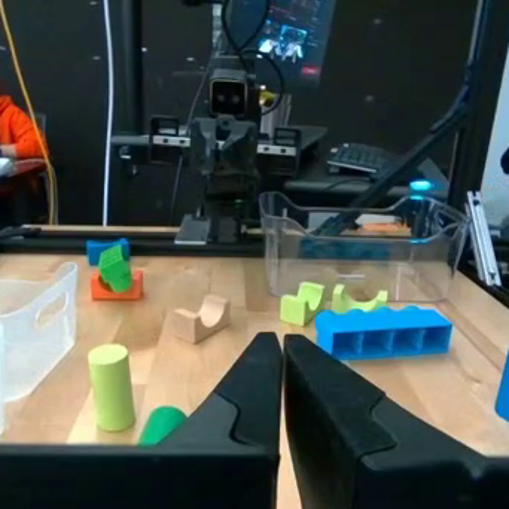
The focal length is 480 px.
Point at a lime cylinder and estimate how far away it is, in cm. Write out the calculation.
Location: (109, 365)
Opposite edges: (107, 344), (115, 430)
Span in the image = √((115 − 107)² + (430 − 344)²) = 86 px
Actual span ≈ 6.7 cm
Distance = focal length × actual span / span in the image = 480 × 6.7 / 86 = 37.4 cm
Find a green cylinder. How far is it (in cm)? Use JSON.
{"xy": [165, 418], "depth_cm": 33.7}
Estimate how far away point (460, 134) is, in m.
0.715
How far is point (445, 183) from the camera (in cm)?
79.2
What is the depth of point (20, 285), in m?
0.617
